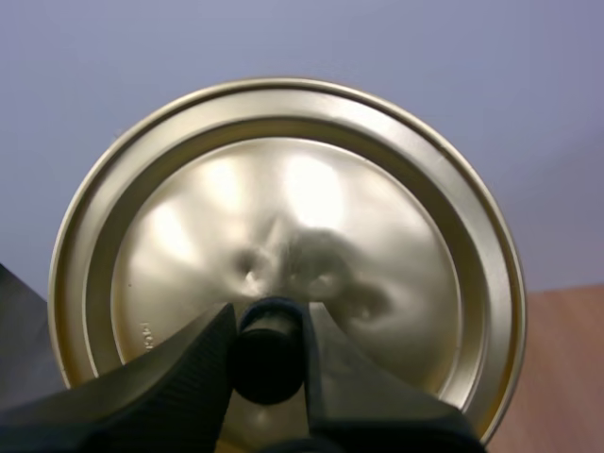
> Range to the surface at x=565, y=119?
Around 35.4 cm
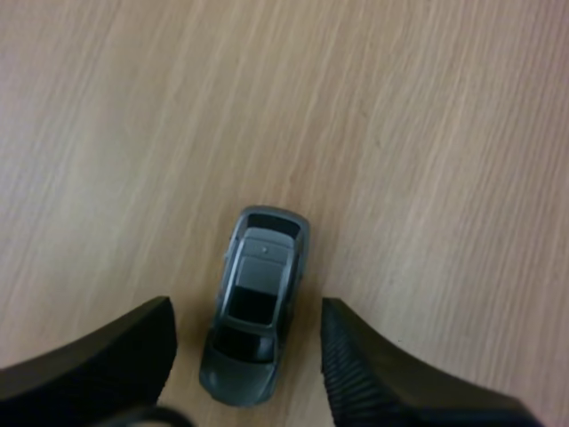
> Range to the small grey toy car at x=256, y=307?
Around 10.9 cm
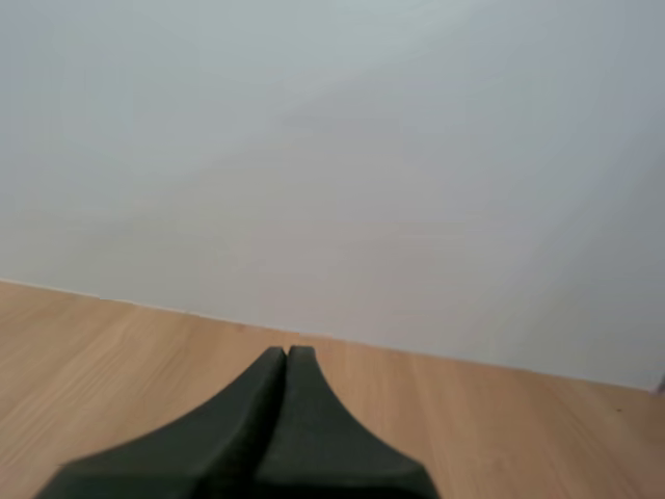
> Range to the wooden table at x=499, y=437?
Around 38.3 cm
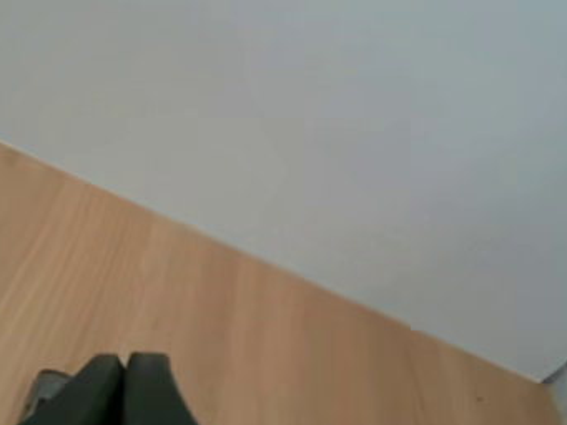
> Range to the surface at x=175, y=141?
Around 50.8 cm
